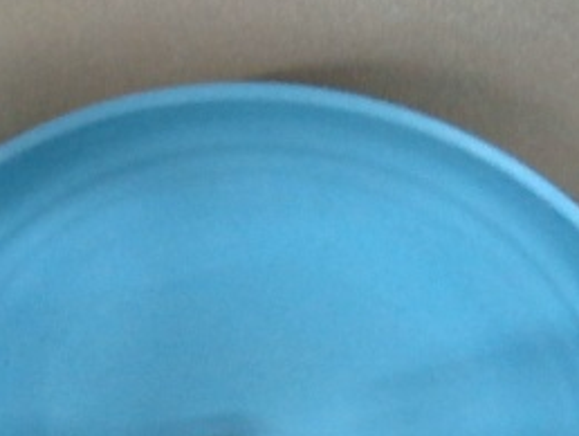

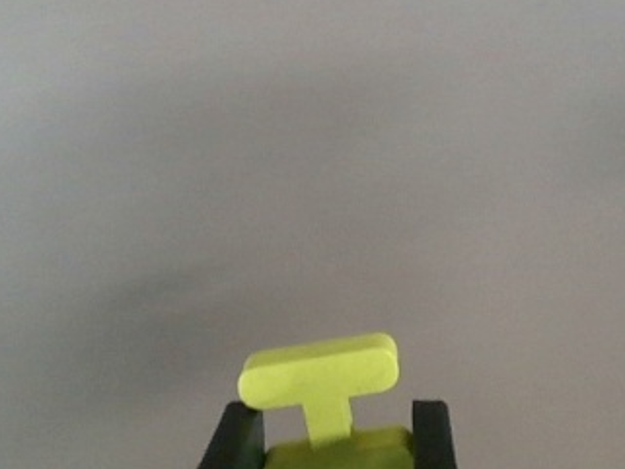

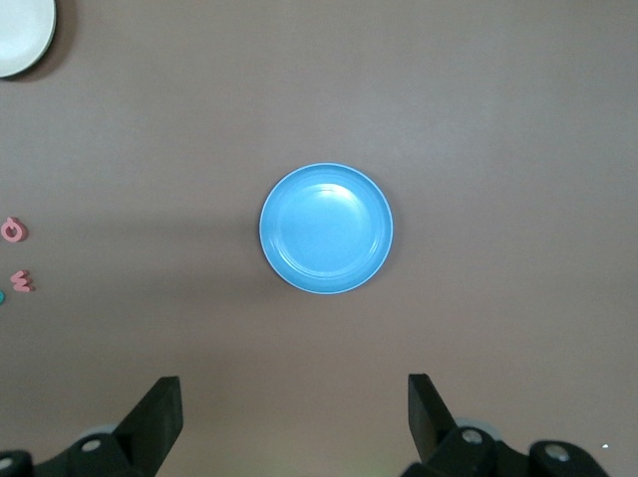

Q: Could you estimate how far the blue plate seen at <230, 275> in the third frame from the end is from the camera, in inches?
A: 7.5 in
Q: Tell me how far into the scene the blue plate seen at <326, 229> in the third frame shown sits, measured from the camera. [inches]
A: 23.2 in
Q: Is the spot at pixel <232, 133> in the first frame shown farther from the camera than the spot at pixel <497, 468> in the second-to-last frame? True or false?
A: False
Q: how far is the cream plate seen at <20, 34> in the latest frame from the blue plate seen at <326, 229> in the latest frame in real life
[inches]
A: 20.6 in
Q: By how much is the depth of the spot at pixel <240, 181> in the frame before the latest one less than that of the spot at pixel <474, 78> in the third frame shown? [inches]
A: 8.4 in
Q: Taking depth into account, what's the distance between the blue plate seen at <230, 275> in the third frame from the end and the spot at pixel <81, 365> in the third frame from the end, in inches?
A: 1.6 in
